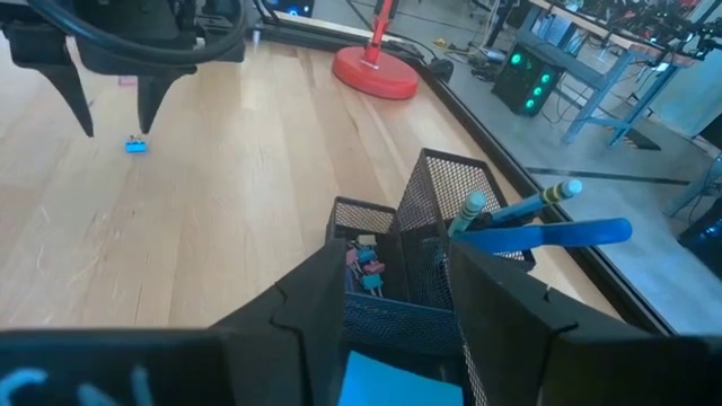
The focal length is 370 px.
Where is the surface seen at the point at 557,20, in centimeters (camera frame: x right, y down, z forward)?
(178.0, -162.5, 329.1)

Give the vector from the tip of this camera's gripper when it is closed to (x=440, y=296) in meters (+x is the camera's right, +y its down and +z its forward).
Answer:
(0.040, 0.042, 0.125)

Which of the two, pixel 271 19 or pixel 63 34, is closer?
pixel 63 34

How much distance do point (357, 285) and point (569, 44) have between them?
12.453 feet

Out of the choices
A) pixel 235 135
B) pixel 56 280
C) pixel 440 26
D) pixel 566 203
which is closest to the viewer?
pixel 56 280

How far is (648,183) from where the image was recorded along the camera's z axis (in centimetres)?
304.1

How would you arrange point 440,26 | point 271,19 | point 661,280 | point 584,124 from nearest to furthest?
1. point 271,19
2. point 661,280
3. point 584,124
4. point 440,26

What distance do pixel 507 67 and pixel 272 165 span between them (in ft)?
11.89

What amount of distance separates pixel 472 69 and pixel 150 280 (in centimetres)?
424.7

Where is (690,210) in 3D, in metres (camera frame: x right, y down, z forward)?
(2.460, 0.075, 2.709)

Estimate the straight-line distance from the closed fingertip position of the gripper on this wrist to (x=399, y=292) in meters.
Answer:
0.18

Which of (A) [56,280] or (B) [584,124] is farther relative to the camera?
(B) [584,124]

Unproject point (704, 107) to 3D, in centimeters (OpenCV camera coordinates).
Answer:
(338.1, -91.1, 357.9)

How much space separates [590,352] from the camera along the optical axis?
1.99 inches

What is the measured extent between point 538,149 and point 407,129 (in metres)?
2.76

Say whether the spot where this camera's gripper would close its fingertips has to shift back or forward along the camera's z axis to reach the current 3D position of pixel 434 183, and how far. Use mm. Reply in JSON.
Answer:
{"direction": "forward", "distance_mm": 167}

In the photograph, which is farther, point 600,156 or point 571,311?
point 600,156

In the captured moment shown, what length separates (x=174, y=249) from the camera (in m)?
0.26

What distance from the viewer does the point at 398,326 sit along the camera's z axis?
23.9 cm

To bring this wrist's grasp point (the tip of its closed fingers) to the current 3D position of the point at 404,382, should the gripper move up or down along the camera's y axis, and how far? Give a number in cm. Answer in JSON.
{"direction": "down", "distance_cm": 9.7}

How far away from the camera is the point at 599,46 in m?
2.99

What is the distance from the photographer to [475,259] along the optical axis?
0.298ft

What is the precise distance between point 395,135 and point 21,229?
0.39 m

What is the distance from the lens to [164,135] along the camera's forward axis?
35.9 cm

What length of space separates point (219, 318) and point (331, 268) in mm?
183

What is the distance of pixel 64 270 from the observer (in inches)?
9.02

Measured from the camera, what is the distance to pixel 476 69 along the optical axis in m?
3.91
